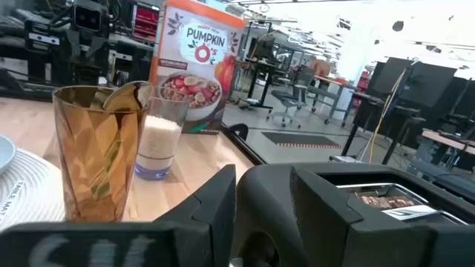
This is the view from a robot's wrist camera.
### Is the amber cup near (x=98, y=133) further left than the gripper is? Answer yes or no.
yes

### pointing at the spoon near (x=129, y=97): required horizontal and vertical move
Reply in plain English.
That's 5.1 inches to the left and 0.2 inches up.

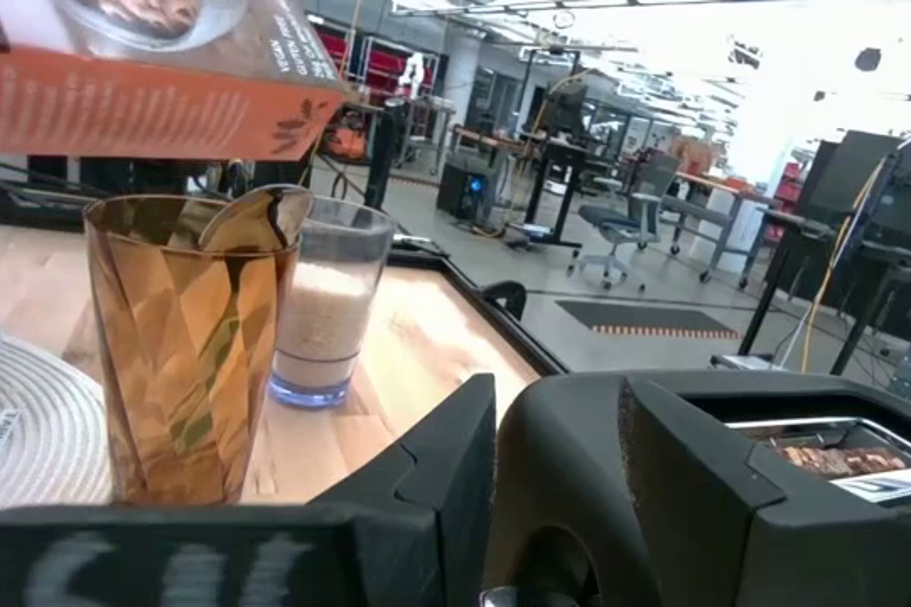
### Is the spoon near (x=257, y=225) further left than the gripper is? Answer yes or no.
yes

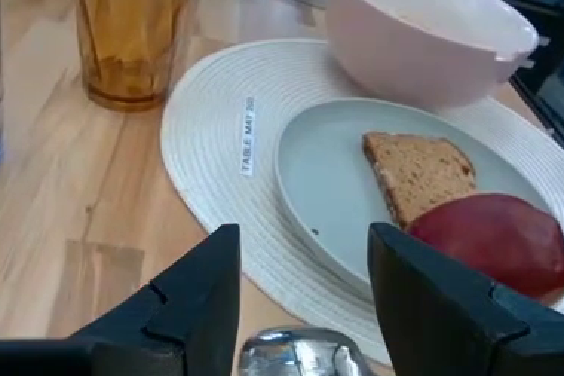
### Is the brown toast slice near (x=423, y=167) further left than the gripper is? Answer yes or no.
no

